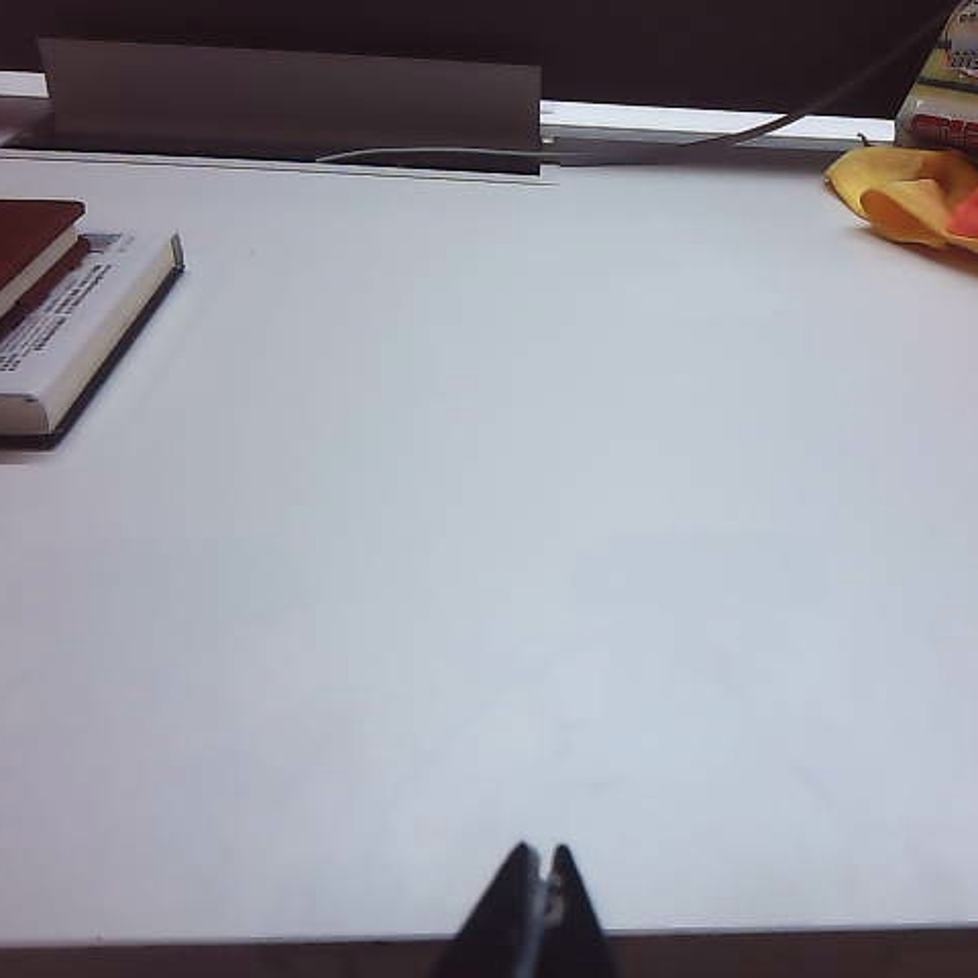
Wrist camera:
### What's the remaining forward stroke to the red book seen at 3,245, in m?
0.319 meters

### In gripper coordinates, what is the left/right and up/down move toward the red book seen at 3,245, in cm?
25.8 centimeters left and 3.6 centimeters down

